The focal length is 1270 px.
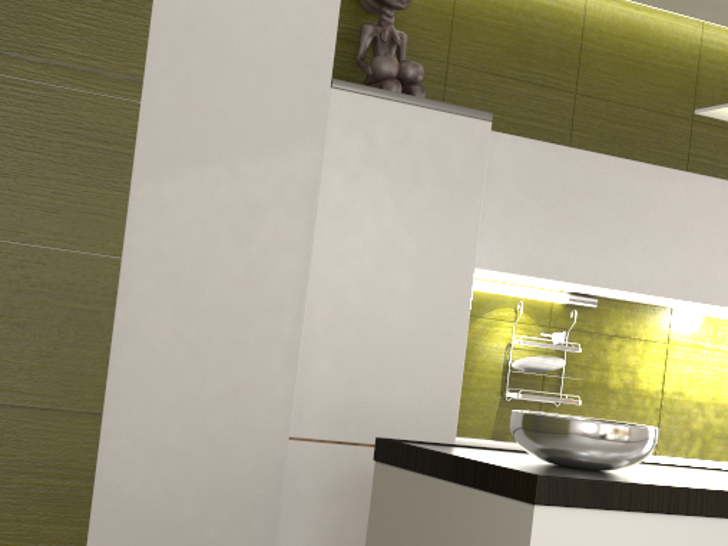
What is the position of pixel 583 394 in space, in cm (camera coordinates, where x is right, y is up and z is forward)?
(78, -43, 453)

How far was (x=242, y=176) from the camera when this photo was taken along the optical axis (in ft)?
11.4

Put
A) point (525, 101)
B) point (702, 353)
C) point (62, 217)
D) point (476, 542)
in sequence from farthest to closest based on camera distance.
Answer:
1. point (702, 353)
2. point (525, 101)
3. point (62, 217)
4. point (476, 542)

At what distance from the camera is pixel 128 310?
334 cm

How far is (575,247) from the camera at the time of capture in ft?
13.5

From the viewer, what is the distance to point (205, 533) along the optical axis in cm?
342

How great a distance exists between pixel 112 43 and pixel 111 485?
3.80 ft

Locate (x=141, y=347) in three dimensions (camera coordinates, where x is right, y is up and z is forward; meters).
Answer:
(-0.59, -0.20, 3.35)

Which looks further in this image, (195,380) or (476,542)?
(195,380)

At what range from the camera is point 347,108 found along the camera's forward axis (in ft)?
11.9

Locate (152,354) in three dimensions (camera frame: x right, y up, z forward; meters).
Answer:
(-0.56, -0.22, 3.37)

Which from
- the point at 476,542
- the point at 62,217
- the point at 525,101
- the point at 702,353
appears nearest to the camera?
the point at 476,542

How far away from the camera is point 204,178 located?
3.44 metres

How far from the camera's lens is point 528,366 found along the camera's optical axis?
14.1ft

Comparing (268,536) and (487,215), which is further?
(487,215)

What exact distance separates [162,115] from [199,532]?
3.70 feet

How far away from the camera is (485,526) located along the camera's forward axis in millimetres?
2427

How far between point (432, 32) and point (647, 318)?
1.31 m

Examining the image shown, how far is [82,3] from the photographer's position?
10.8 ft

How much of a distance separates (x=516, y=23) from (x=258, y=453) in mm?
1837

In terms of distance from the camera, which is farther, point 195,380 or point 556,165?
point 556,165

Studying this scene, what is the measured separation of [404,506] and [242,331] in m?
0.93

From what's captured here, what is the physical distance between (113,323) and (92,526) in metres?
0.54
